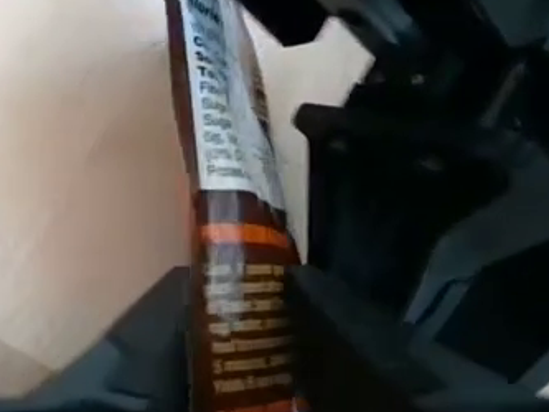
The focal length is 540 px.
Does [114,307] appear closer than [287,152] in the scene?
Yes

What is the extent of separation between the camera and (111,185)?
0.125m

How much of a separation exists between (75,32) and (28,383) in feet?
0.287

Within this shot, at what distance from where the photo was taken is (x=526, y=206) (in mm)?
104

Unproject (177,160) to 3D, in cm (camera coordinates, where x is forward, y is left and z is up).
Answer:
(14.1, 2.6, 1.2)

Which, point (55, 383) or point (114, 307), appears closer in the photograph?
point (55, 383)

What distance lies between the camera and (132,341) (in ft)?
0.231

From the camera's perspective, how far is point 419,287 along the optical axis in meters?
0.111

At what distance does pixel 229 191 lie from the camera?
96mm

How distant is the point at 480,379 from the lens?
6.7 cm

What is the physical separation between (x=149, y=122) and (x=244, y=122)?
0.147 ft

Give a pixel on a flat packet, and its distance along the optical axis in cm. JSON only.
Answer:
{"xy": [231, 239], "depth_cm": 9.3}

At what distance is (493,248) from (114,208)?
0.267 feet

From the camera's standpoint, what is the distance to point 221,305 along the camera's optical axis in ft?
0.296

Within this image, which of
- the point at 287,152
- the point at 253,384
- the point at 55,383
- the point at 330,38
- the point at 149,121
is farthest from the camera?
the point at 330,38

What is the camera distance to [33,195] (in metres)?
0.111

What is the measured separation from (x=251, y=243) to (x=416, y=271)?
0.037 m

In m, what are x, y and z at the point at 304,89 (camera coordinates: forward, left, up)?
(0.187, -0.009, 0.040)
